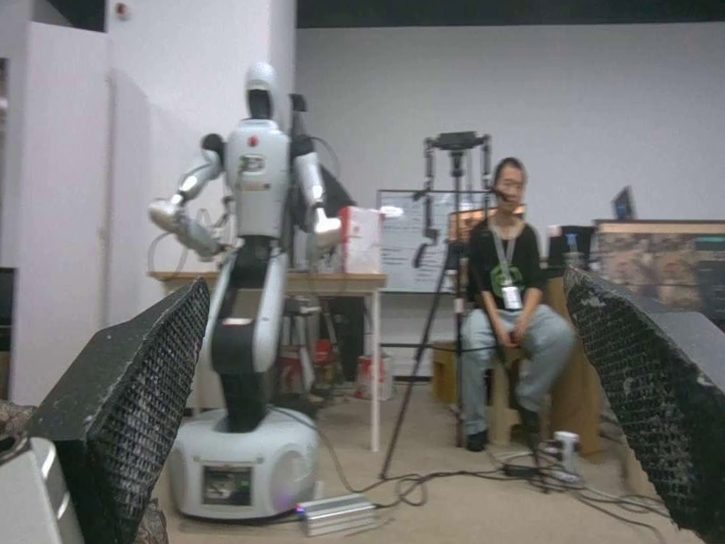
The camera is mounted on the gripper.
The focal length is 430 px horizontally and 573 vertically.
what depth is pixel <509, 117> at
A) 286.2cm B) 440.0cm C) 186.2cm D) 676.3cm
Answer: B
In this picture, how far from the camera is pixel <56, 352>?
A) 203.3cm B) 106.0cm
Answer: A
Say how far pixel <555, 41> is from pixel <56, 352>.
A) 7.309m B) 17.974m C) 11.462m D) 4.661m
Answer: D
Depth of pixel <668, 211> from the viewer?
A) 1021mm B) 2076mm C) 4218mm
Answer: C
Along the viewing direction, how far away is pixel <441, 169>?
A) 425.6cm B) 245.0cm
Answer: A
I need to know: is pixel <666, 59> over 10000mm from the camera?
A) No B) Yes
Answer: A
